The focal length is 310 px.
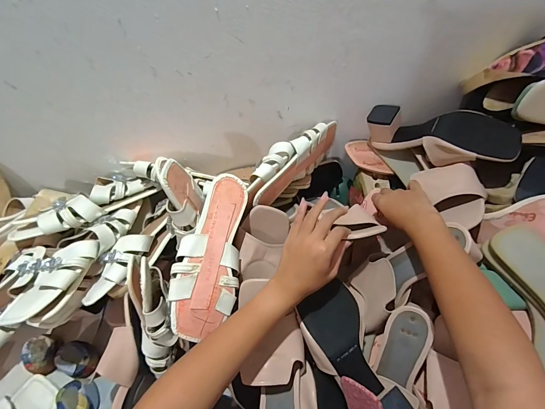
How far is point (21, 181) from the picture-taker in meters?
0.60

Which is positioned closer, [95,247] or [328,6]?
[328,6]

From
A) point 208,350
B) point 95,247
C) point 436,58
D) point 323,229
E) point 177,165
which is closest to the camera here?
point 208,350

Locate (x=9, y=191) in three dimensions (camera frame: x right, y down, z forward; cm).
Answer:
(-48.9, -2.3, 59.3)

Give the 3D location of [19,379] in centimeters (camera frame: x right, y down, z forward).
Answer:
(-41.4, 28.8, 50.9)

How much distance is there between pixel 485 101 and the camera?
50.2 cm

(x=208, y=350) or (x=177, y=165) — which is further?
(x=177, y=165)

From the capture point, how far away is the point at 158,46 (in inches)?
17.13

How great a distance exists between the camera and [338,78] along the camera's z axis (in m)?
0.51

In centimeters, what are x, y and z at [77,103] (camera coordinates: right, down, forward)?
(-31.2, -16.0, 51.4)

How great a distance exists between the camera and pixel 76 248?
466 mm

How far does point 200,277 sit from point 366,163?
36.4 cm

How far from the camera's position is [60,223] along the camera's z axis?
0.49 m

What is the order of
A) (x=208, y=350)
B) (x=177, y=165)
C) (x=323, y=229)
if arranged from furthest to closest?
1. (x=177, y=165)
2. (x=323, y=229)
3. (x=208, y=350)

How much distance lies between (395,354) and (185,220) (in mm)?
334

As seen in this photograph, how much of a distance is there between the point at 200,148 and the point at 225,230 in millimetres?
232

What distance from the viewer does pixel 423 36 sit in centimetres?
48.7

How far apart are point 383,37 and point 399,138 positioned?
6.59 inches

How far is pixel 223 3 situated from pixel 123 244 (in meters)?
0.37

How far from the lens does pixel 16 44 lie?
416 mm

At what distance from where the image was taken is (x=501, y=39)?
1.631ft

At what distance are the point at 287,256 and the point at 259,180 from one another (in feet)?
0.44

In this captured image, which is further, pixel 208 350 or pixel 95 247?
pixel 95 247
